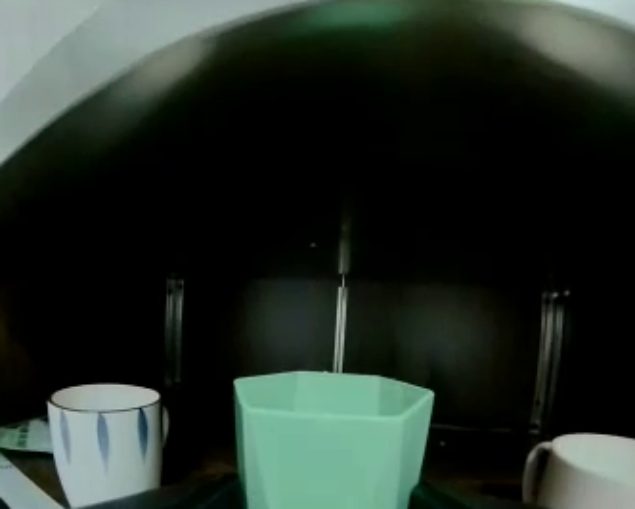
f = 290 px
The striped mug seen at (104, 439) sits 4.6 inches from the camera.
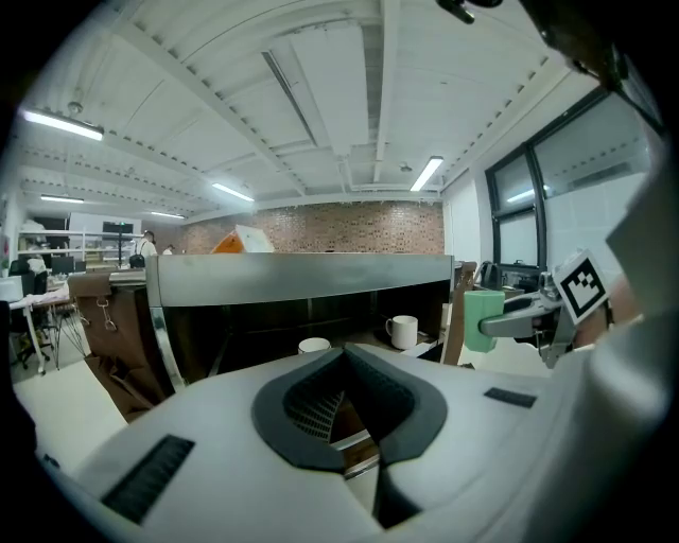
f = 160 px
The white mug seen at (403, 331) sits 18.3 inches from the camera.
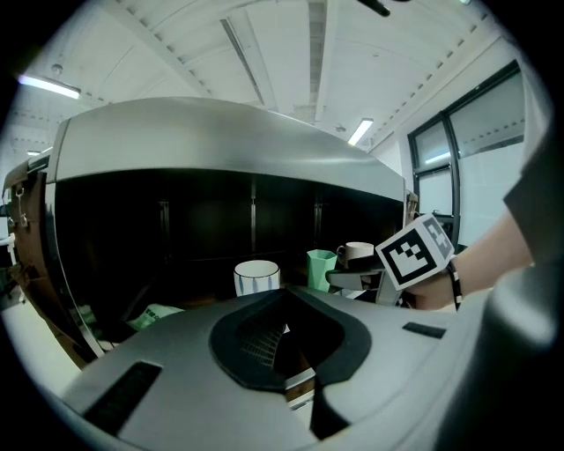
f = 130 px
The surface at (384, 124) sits 81.5 inches from the camera.
